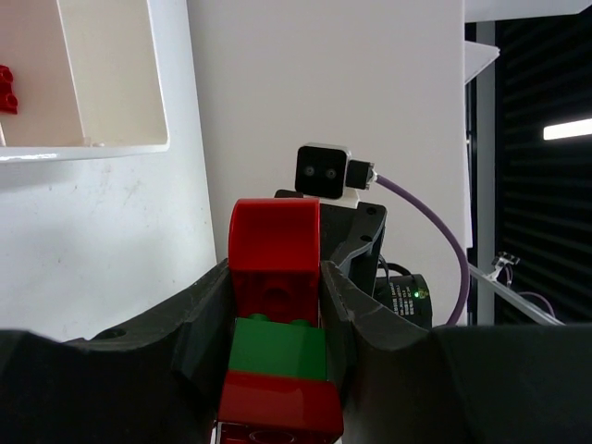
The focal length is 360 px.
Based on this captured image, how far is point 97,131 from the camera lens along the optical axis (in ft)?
1.079

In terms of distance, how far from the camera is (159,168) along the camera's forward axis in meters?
0.522

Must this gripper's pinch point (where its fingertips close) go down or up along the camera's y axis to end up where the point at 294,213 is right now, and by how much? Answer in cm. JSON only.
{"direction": "up", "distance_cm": 2.1}

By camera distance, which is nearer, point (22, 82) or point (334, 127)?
point (22, 82)

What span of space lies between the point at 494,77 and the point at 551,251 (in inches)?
67.30

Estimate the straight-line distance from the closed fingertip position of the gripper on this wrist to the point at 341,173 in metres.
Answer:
0.163

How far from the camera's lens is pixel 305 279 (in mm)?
124

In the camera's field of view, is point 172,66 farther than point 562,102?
No

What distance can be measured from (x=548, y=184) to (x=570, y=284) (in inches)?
32.59

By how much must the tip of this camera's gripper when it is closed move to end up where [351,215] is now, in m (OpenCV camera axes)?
(0.046, -0.024, 0.118)

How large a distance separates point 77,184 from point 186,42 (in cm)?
45.3

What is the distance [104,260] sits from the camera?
1.234 ft

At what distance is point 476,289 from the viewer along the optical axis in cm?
381.7

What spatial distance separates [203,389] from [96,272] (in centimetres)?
32.7

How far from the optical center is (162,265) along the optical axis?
51.1 centimetres

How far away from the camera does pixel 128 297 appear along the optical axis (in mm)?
418

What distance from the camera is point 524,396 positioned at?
0.030 meters

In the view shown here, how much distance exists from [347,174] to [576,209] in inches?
126.30

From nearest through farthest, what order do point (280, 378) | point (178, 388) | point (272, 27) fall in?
point (178, 388) → point (280, 378) → point (272, 27)

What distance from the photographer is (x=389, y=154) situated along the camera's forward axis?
755 millimetres

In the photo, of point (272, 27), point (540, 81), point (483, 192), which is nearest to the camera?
point (272, 27)

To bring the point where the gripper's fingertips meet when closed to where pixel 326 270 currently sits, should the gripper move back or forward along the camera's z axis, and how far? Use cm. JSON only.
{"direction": "back", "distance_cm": 2.2}

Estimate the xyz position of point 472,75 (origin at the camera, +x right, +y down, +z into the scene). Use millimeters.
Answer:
(681, -593, 1399)

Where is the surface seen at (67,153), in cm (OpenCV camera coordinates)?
(-12.7, -4.1, 19.8)

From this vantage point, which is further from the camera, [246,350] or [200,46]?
[200,46]

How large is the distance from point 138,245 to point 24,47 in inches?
10.00

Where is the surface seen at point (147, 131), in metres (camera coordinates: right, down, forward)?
(-0.138, -0.088, 0.330)
